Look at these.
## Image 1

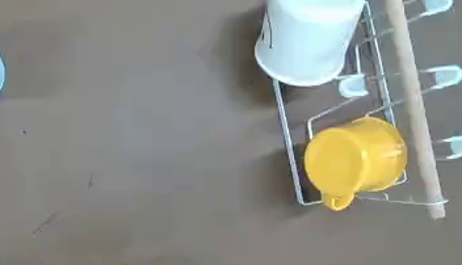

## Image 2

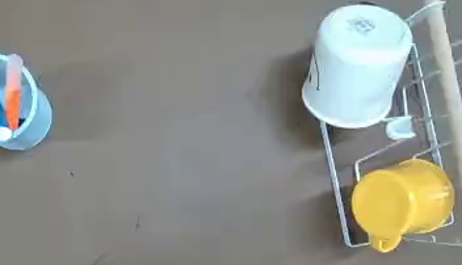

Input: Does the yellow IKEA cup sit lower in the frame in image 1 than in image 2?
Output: no
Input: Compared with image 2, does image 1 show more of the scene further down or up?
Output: down
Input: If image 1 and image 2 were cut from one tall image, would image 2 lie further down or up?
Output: up
